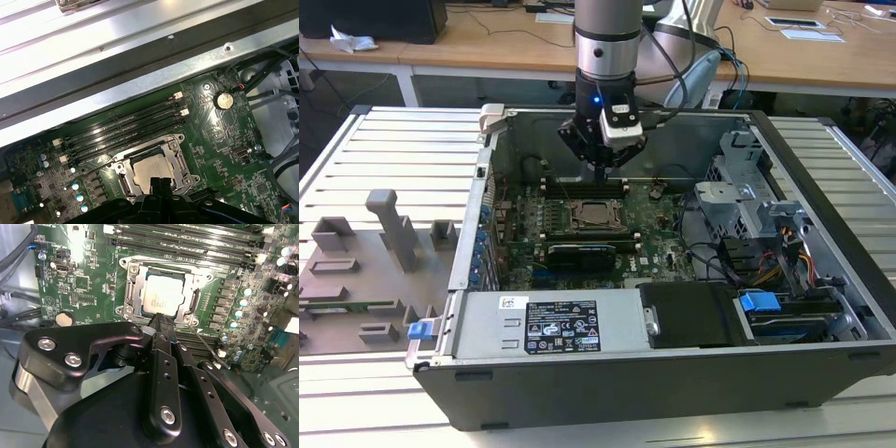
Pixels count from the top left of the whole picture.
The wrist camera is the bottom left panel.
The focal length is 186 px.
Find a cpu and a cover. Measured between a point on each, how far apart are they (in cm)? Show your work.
Cpu: pixel (159, 294), depth: about 20.5 cm
Cover: pixel (133, 294), depth: about 20.8 cm
Offset across the image: about 3.0 cm
Depth offset = 20.8 - 20.5 = 0.3 cm
Distance = sqrt(offset across the image^2 + depth offset^2) = sqrt(3.0^2 + 0.3^2) = 3.0 cm
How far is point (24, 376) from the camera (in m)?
0.069
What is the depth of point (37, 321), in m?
0.252
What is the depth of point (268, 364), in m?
0.247
